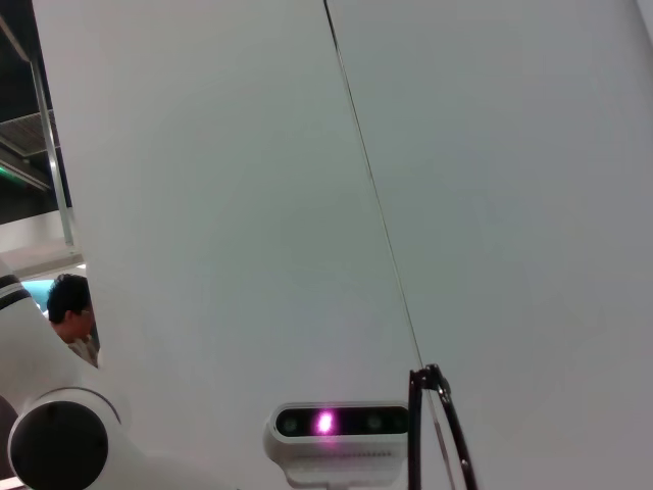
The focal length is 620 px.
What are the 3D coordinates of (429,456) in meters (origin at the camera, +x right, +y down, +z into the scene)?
(0.124, 0.273, 0.808)

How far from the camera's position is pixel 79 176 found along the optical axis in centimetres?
86.4

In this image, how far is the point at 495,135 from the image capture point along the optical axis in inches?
32.90

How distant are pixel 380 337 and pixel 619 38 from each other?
0.51 metres

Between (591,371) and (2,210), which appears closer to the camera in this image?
(591,371)

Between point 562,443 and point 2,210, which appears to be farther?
point 2,210

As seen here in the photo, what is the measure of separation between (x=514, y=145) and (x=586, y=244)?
160 mm

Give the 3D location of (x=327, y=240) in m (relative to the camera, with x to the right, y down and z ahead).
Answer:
(-0.009, -0.009, 0.837)

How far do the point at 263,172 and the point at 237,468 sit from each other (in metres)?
0.40

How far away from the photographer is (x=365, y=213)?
0.84m

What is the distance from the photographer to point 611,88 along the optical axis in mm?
829

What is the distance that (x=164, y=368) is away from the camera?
83.0cm

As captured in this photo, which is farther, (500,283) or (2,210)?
(2,210)

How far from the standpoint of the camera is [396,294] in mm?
825

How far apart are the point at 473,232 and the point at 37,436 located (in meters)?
0.58

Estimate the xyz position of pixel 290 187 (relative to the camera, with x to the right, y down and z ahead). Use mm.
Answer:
(-59, -82, 848)

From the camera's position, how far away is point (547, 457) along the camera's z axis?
0.80m

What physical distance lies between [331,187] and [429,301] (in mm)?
204

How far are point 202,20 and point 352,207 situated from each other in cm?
34.1

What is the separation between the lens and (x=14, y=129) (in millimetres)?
3574

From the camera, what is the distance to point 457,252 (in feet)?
2.71
